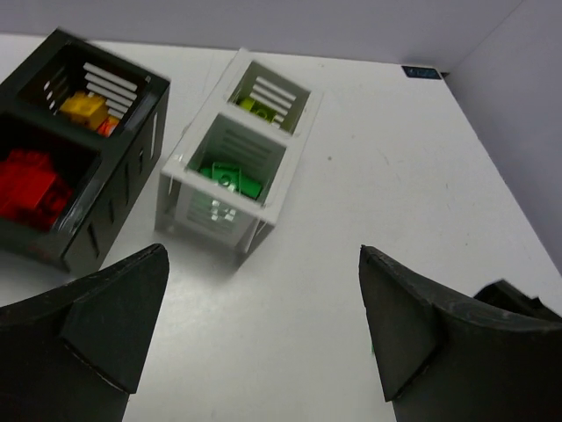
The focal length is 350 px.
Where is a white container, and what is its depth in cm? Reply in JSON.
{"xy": [225, 134], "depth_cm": 35.1}
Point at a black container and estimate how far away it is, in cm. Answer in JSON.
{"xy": [106, 170], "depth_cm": 26.6}
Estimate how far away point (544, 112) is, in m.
0.65
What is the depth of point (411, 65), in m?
0.74
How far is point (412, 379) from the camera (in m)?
0.09
